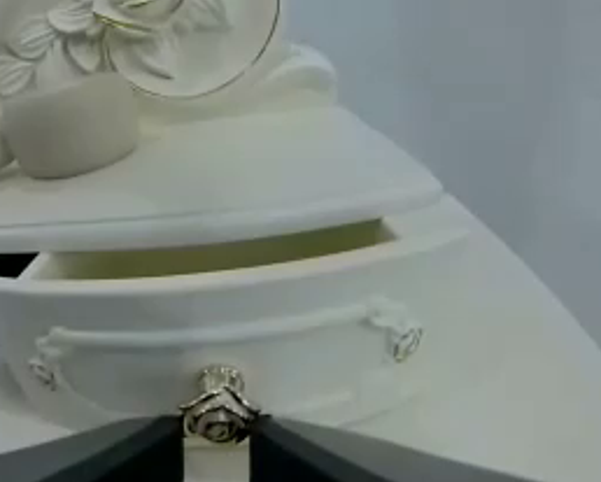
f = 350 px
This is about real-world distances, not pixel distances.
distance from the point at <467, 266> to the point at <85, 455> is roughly 0.246 metres
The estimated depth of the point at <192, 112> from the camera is 0.218 metres.
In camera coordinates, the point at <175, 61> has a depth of 0.199 metres.
